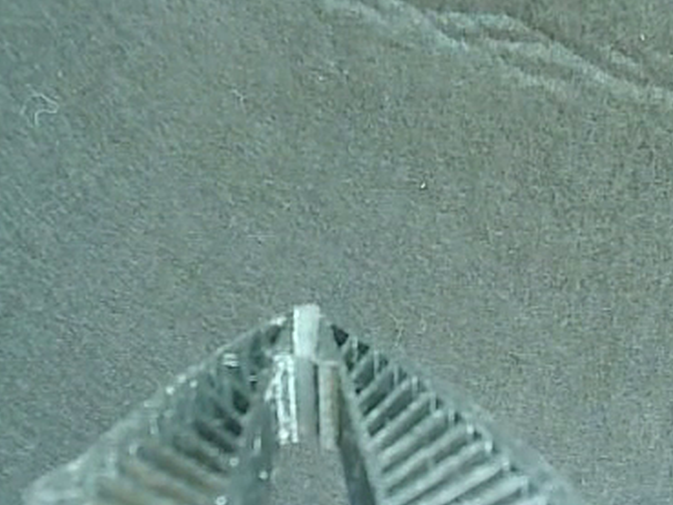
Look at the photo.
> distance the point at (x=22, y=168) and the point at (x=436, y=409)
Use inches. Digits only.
5.7
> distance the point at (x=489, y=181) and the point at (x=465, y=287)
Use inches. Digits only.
1.1
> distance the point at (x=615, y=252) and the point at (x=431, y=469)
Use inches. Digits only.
5.1
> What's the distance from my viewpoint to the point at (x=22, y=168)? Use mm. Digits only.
211
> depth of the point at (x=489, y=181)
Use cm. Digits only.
20.8
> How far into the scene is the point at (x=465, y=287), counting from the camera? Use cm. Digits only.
21.4
